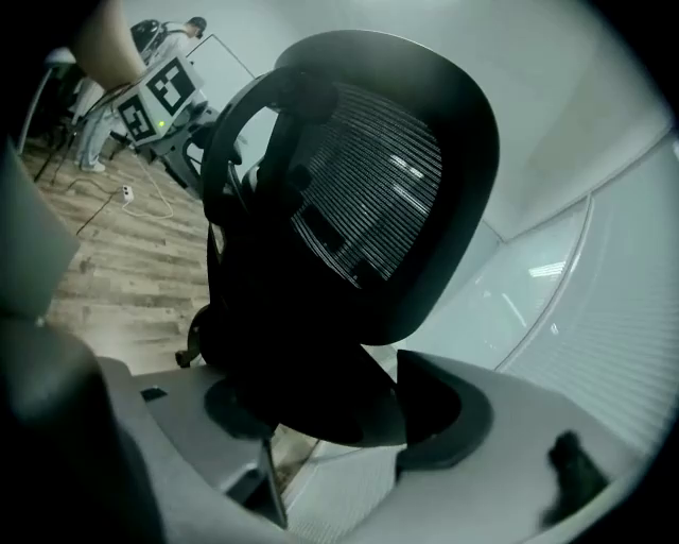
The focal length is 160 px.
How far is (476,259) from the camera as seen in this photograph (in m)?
1.51

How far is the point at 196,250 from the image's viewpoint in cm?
126.5

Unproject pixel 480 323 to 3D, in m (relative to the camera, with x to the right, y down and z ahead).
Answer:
(0.880, 0.340, 0.816)

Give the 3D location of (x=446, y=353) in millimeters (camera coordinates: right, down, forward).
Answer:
(669, 537, 867)

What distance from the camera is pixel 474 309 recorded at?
101.0 cm

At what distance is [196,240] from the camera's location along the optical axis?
133.9 cm

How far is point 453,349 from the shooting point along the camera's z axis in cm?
84.0

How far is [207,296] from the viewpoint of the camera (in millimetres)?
1054

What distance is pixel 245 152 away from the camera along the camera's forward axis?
83.73 inches

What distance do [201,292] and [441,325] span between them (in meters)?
2.08

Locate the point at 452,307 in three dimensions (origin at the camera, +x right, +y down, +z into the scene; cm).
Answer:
(110.9, 37.5, 141.9)

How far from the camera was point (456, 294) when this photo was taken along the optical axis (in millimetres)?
1542

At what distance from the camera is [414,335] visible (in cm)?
162.1
